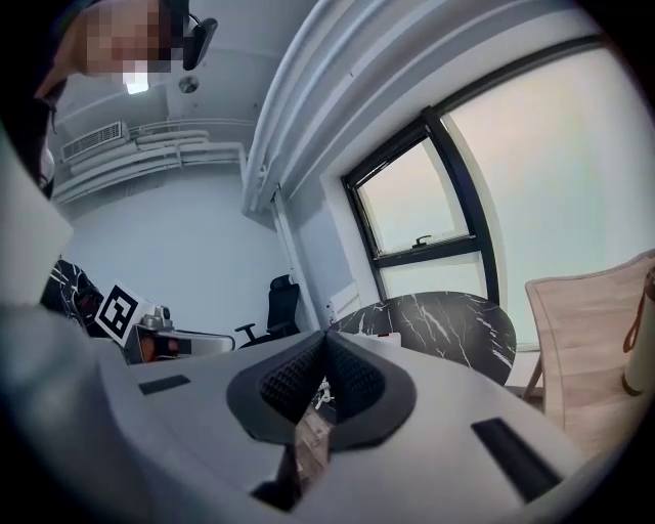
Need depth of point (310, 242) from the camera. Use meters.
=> Depth: 1.721 meters.
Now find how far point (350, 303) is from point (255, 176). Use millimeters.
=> Best guess: 1393 millimeters.
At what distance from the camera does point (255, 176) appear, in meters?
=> The camera is 1.278 meters from point (255, 176).
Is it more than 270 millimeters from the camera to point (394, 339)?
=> Yes.
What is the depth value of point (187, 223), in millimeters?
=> It's 1505 millimeters away.
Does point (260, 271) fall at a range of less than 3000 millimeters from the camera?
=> Yes.
